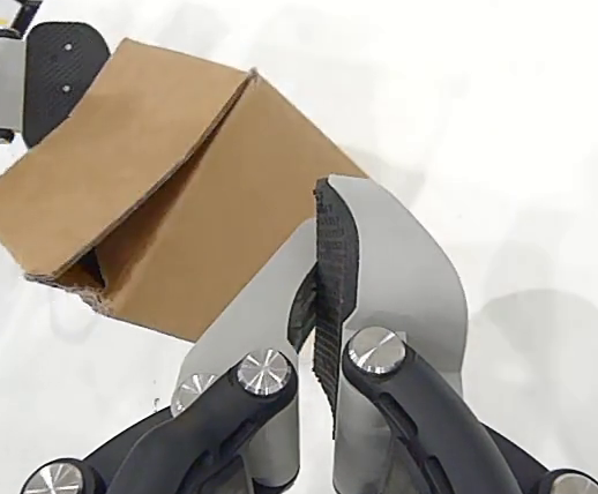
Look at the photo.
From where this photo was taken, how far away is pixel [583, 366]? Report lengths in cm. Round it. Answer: ~15 cm
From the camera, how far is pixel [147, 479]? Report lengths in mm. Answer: ~70 mm
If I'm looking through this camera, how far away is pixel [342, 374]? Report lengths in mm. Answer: ~84 mm
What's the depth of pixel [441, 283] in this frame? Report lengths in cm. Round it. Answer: ~10 cm
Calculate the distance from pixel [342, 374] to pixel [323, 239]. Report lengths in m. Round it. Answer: ~0.03 m
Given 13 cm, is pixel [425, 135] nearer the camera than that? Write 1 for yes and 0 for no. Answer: 0
